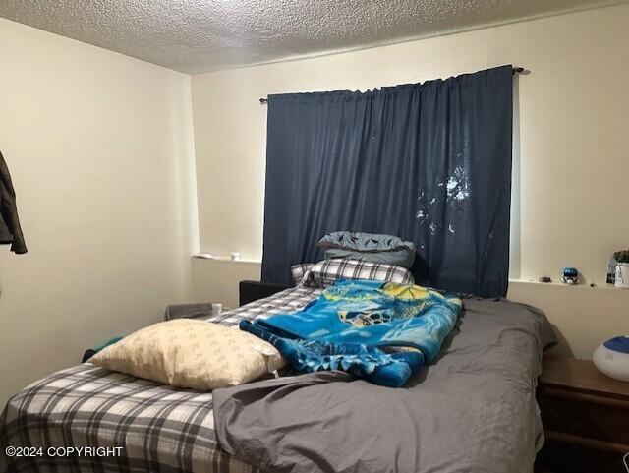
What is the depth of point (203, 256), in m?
3.96
